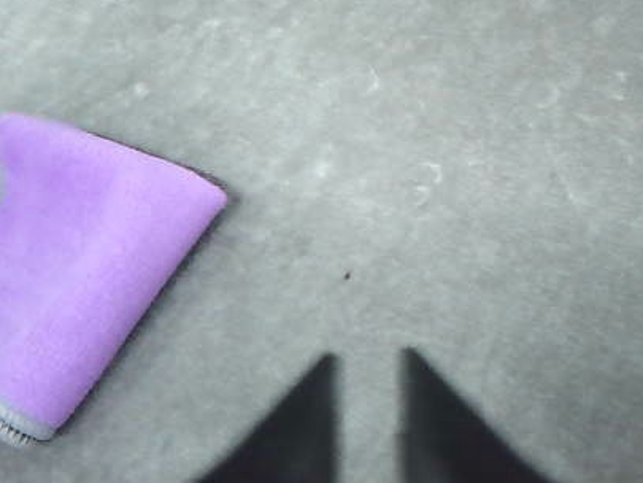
(1) Is the point at (602, 229) more than 50 cm from where the picture was taken?
Solution: no
(2) Point to the cloth, then give the depth in centimeters. (Use "absent" if it's out of view.)
Solution: (59, 286), 32.0 cm
(3) How far away from the viewer does the point at (459, 121) sit?
Solution: ~31.2 cm
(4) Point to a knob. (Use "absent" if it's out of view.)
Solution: absent
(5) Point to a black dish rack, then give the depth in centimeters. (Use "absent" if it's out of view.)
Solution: absent
